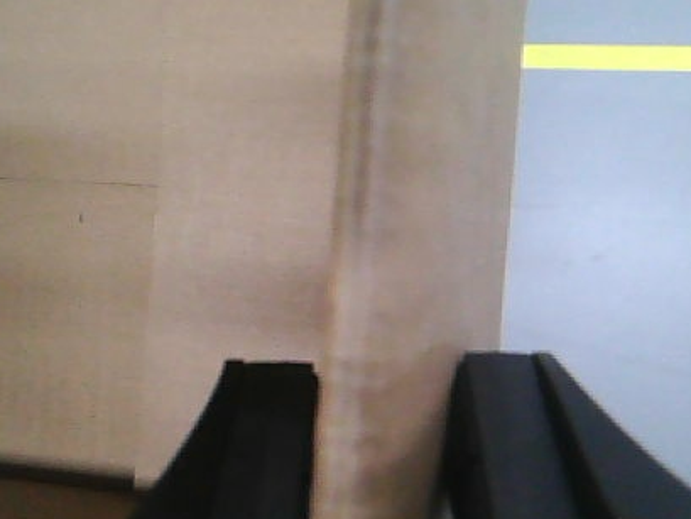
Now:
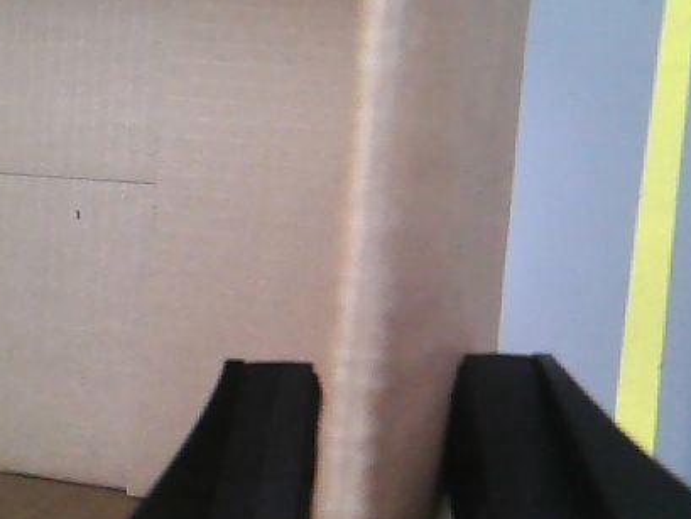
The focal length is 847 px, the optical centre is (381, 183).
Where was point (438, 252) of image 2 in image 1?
[432, 254]
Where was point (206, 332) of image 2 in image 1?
[206, 334]
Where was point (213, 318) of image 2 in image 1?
[213, 320]
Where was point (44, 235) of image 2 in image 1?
[42, 239]
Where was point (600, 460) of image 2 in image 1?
on the gripper
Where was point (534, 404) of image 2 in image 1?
on the gripper
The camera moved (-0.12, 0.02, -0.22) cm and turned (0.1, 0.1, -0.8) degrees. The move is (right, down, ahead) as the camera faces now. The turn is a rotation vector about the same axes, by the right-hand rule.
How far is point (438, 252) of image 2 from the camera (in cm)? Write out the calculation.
In image 1: (432, 254)
Lens distortion: small
Without the rotation = (432, 254) rotated by (-0.1, -0.1, 0.8) degrees = (430, 256)
Parallax in x = 430 − 438 = -8 px, too small to triangulate
Depth by eye ≈ 10.2 cm
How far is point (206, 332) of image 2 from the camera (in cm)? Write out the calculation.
In image 1: (206, 334)
Lens distortion: small
Without the rotation = (206, 334) rotated by (-0.1, -0.1, 0.8) degrees = (202, 333)
Parallax in x = 202 − 206 = -4 px, too small to triangulate
Depth by eye ≈ 33.2 cm
